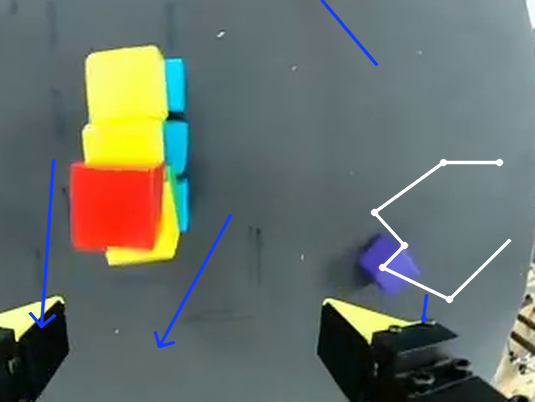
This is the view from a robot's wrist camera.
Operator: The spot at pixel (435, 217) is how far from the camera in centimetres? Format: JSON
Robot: {"value_cm": 27.7}
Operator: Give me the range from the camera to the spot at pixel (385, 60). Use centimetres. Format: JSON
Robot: {"value_cm": 24.2}
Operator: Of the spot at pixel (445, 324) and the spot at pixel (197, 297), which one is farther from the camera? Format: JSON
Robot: {"value": "spot at pixel (445, 324)"}
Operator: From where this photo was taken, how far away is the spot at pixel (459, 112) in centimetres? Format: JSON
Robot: {"value_cm": 26.4}
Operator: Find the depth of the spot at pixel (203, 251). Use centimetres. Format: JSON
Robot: {"value_cm": 24.2}
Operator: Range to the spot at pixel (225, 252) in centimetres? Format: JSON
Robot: {"value_cm": 24.5}
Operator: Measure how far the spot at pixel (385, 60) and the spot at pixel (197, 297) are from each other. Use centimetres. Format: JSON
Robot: {"value_cm": 22.5}
